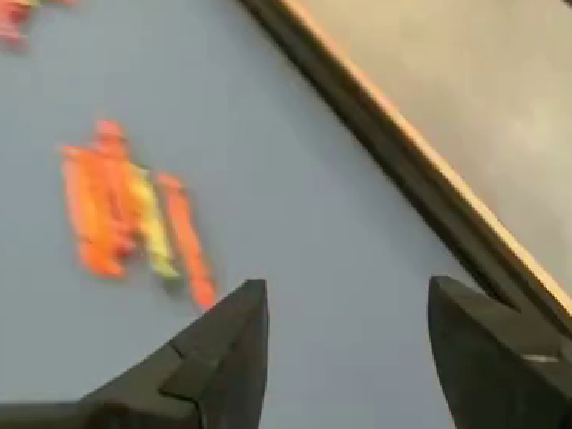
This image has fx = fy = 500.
How far ahead, along the approach direction, is the yellow crayon @ column 141, row 189 from the gripper fingers? Tell me briefly. Approx. 20.8 centimeters.
The yellow crayon @ column 141, row 189 right of the gripper? Nope
